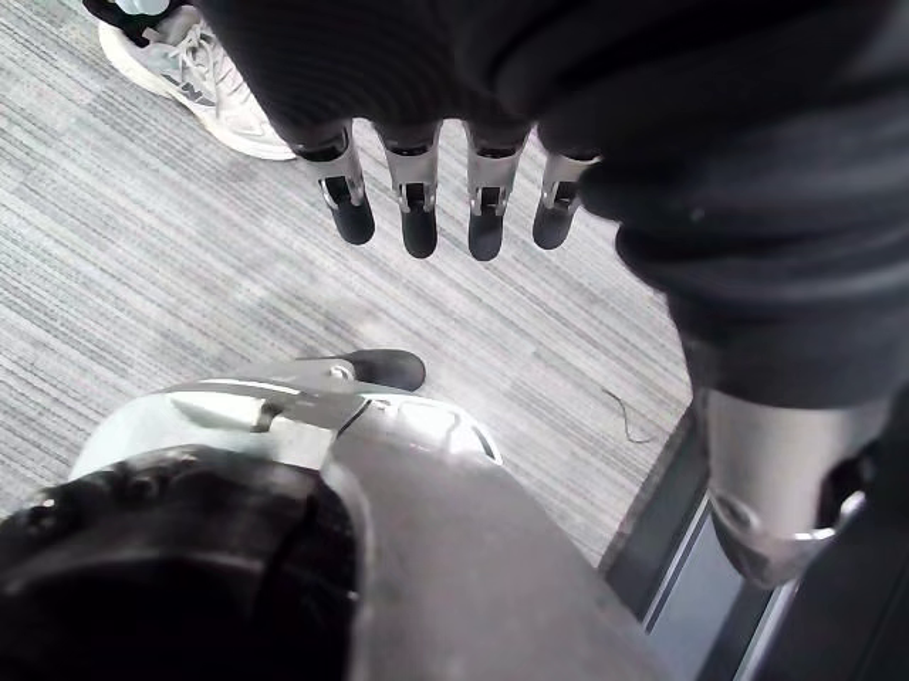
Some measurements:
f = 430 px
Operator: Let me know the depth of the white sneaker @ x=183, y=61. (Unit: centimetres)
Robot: 53.8 cm
